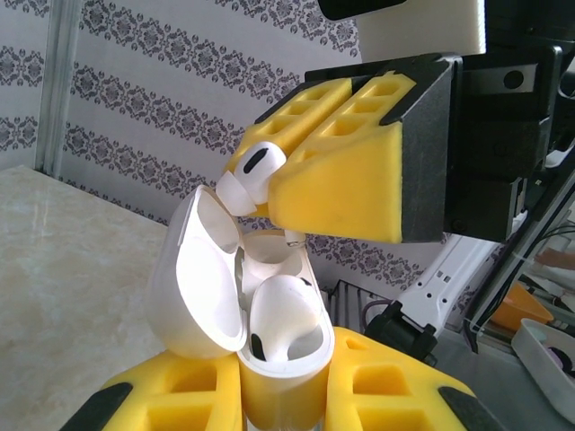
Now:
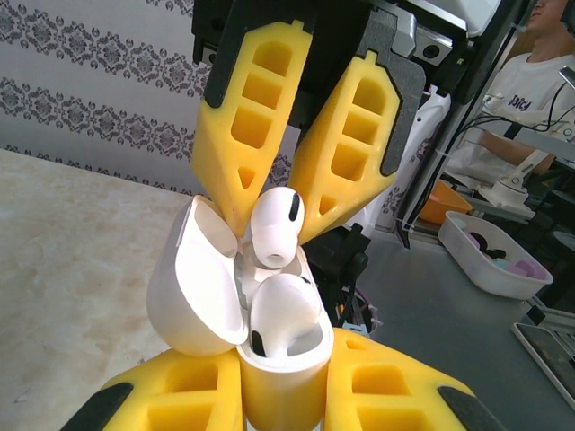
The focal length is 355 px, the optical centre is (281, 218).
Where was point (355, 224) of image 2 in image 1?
[427, 325]
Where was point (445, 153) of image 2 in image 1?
[523, 258]
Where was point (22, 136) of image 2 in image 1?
[126, 192]
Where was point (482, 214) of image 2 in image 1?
[564, 325]
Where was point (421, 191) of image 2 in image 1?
[495, 293]
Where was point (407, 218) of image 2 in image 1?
[476, 319]
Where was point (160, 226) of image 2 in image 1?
hidden
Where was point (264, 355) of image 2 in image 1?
moved
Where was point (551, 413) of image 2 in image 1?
out of view
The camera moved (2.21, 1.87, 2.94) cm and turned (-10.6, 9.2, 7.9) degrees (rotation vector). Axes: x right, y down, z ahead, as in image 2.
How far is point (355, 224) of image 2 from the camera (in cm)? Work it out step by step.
Match in image 1: (427, 325)
Lens distortion: small
Corrected for the turn = (427, 325) rotated by (10.6, -9.2, -7.9) degrees = (368, 238)
Shift in y = 238 - 224 = 14 px
Pixels from centre = 238 - 218 = 20 px
Depth = (focal length * move down - pixels from centre * move ahead) / shift = (355 * 1.87 - 20 * 2.94) / 14 = (663.85 - 58.8) / 14 = 605.05 / 14 = 43.2 cm
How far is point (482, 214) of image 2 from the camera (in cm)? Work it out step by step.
Match in image 1: (564, 325)
Lens distortion: small
Corrected for the turn = (564, 325) rotated by (10.6, -9.2, -7.9) degrees = (481, 219)
Shift in y = 219 - 214 = 5 px, too small to triangulate
Estimated depth: about 117.7 cm
